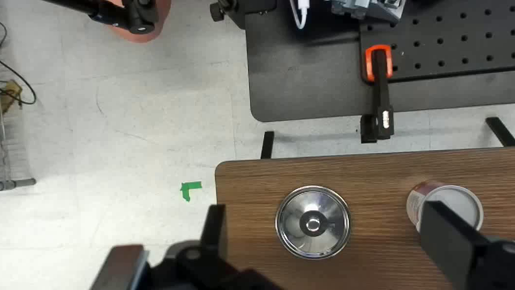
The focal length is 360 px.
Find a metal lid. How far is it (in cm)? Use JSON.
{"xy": [313, 227], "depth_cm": 48.3}
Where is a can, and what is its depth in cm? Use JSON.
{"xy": [457, 196], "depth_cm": 39.3}
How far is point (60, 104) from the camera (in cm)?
142.0
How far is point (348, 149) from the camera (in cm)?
120.6
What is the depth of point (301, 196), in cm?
48.5
